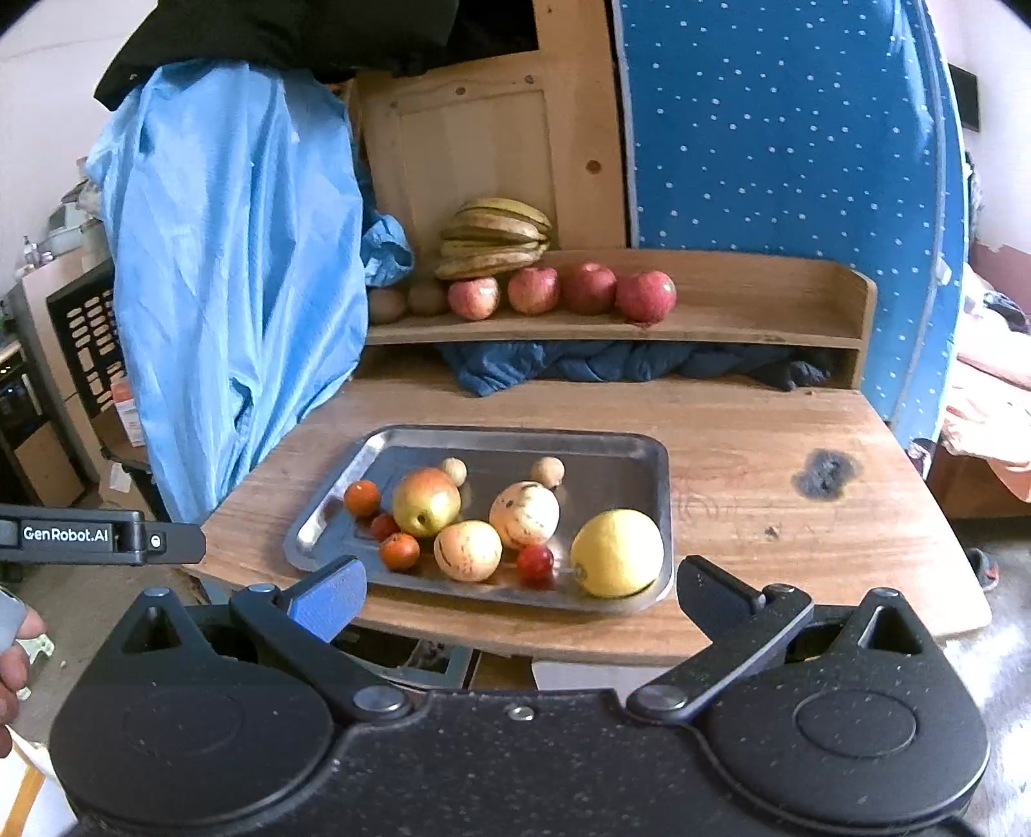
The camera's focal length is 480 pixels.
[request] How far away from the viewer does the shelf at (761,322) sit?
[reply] 0.517 m
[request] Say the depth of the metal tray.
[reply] 0.409 m
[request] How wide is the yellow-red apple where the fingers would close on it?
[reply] 0.053 m
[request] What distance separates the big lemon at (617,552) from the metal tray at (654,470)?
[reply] 0.146 m
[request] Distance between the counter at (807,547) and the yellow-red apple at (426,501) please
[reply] 0.293 m
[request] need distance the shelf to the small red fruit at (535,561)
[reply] 0.408 m
